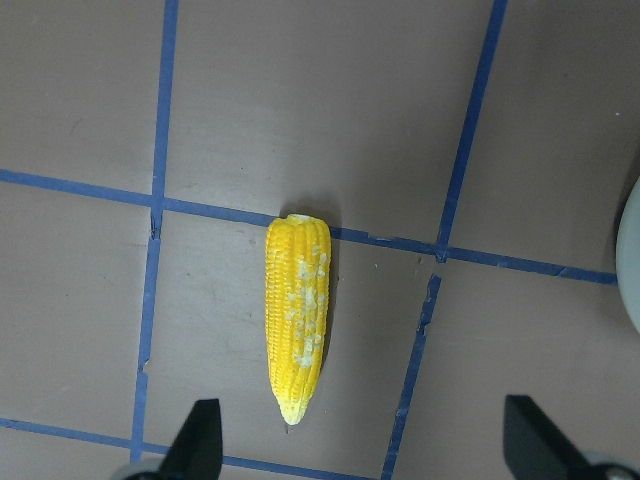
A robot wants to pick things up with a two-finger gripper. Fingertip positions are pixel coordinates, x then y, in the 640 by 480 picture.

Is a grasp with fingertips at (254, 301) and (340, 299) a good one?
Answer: Yes

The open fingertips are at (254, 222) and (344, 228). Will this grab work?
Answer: No

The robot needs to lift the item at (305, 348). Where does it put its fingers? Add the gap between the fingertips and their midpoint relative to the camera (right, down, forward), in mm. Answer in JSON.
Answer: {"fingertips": [[254, 316], [339, 320]], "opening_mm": 71, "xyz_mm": [-22, 64, 386]}

